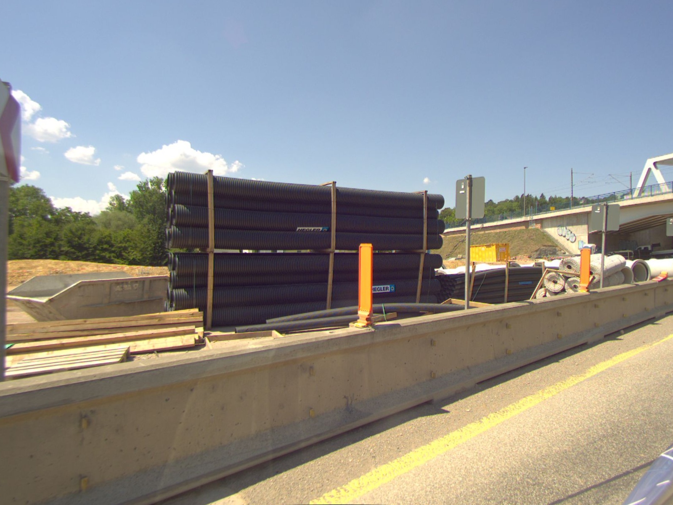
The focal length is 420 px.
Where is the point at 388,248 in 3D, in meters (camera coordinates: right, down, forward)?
(1.16, -0.10, 9.27)

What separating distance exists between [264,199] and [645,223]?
2560 inches

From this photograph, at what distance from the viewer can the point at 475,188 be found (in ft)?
17.5

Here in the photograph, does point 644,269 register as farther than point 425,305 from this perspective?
Yes

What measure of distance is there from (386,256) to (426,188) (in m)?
1.85

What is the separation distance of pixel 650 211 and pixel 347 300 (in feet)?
184

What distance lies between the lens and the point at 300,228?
8261mm

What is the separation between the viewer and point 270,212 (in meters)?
7.91

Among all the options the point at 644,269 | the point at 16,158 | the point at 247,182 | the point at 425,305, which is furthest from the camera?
the point at 644,269

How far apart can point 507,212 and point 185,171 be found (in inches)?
2927

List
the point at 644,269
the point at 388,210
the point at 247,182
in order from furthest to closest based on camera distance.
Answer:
the point at 644,269, the point at 388,210, the point at 247,182

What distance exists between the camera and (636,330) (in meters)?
7.56

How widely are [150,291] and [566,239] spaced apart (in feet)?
212

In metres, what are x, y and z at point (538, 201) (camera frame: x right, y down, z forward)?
(34.34, -8.28, 70.65)

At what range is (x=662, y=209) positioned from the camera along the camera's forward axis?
48.5 metres

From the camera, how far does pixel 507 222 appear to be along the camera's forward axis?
244 feet

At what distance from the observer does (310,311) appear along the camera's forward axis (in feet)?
27.7

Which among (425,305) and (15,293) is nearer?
(425,305)

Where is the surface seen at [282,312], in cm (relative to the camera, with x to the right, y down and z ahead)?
(-105, 113, 819)

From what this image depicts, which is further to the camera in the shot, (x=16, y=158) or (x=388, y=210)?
(x=388, y=210)

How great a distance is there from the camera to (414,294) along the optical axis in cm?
980

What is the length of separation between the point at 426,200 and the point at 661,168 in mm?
75445

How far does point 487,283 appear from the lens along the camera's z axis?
10989 millimetres
